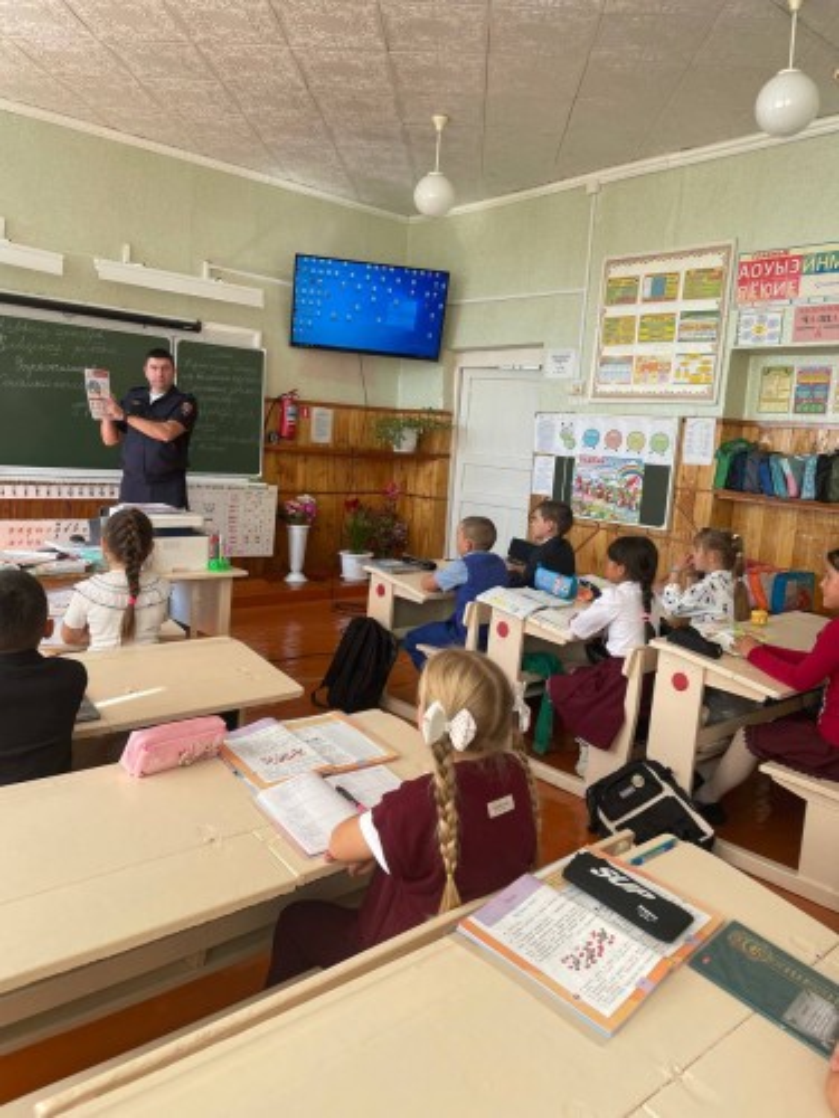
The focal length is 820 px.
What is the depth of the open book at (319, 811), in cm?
161.8
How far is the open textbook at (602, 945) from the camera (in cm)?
120.3
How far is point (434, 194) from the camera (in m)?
4.430
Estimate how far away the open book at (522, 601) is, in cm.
352.5
